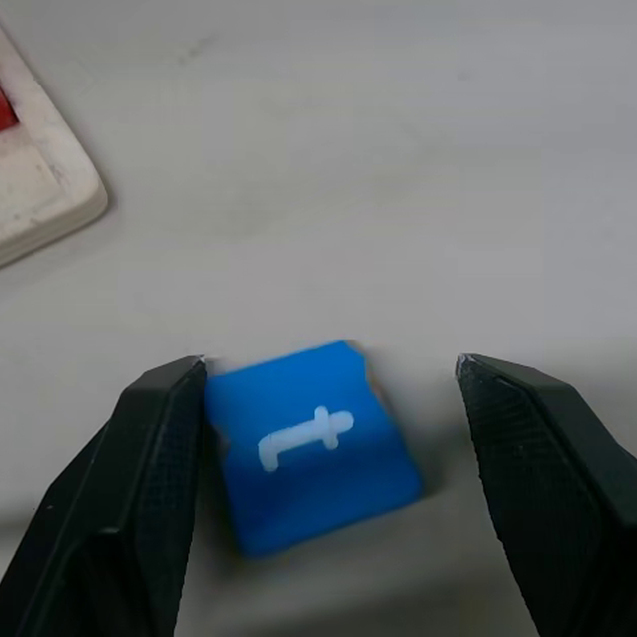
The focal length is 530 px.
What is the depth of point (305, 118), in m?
0.136
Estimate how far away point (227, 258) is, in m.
0.116
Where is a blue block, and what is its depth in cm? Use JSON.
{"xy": [317, 461], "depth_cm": 8.9}
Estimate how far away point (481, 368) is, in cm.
9.3
